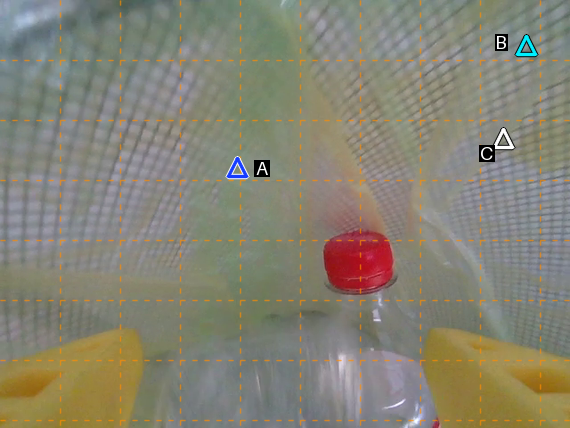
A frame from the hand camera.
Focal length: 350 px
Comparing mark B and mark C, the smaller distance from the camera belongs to mark B.
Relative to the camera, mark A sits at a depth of 102mm.
